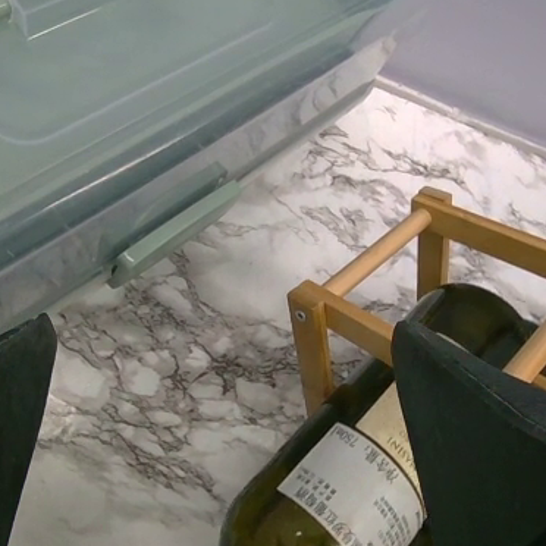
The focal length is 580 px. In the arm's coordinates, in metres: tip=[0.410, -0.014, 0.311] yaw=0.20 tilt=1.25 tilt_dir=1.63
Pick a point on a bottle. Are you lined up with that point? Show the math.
Bottle: pixel (317, 529)
Where the gripper would land if lowered straight down: (80, 420)
Gap right in the picture ≈ 0.079 m
Gap up in the picture ≈ -0.057 m
Picture right, in the arm's axes = (cos(yaw), sin(yaw)) = (cos(0.20), sin(0.20)) = (0.980, 0.199)
Picture up, in the arm's axes = (-sin(yaw), cos(yaw)) = (-0.199, 0.980)
Move = gap right × picture right + gap up × picture up = 0.079 × (0.980, 0.199) + (-0.057) × (-0.199, 0.980) = (0.089, -0.040) m
Target = tip + move = (0.410, -0.014) + (0.089, -0.040) = (0.499, -0.054) m
Distance to move = √(0.089² + (-0.040)²) = 0.098 m
Lined up (within 0.02 m)? 0.098 ≥ 0.02, so no
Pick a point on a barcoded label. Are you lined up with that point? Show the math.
Barcoded label: pixel (350, 485)
Where the gripper would land if lowered straight down: (80, 420)
Gap right in the picture ≈ 0.096 m
Gap up in the picture ≈ -0.040 m
Picture right, in the arm's axes = (cos(yaw), sin(yaw)) = (cos(0.20), sin(0.20)) = (0.980, 0.199)
Picture up, in the arm's axes = (-sin(yaw), cos(yaw)) = (-0.199, 0.980)
Move = gap right × picture right + gap up × picture up = 0.096 × (0.980, 0.199) + (-0.040) × (-0.199, 0.980) = (0.102, -0.020) m
Target = tip + move = (0.410, -0.014) + (0.102, -0.020) = (0.512, -0.034) m
Distance to move = √(0.102² + (-0.020)²) = 0.104 m
Lined up (within 0.02 m)? 0.104 ≥ 0.02, so no
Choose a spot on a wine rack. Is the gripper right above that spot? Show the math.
Wine rack: pixel (430, 225)
Where the gripper would land if lowered straight down: (80, 420)
Gap right in the picture ≈ 0.184 m
Gap up in the picture ≈ 0.112 m
Picture right, in the arm's axes = (cos(yaw), sin(yaw)) = (cos(0.20), sin(0.20)) = (0.980, 0.199)
Picture up, in the arm's axes = (-sin(yaw), cos(yaw)) = (-0.199, 0.980)
Move = gap right × picture right + gap up × picture up = 0.184 × (0.980, 0.199) + 0.112 × (-0.199, 0.980) = (0.158, 0.146) m
Target = tip + move = (0.410, -0.014) + (0.158, 0.146) = (0.568, 0.132) m
Distance to move = √(0.158² + 0.146²) = 0.215 m
Lined up (within 0.02 m)? 0.215 ≥ 0.02, so no
